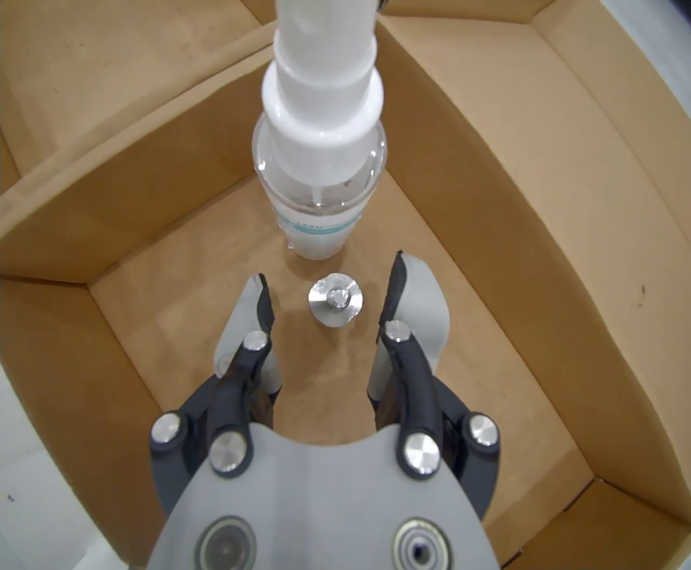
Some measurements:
Farther one, the spot at x=539, y=131 or the white cap? If it isn't there, say "skip".
=> the spot at x=539, y=131
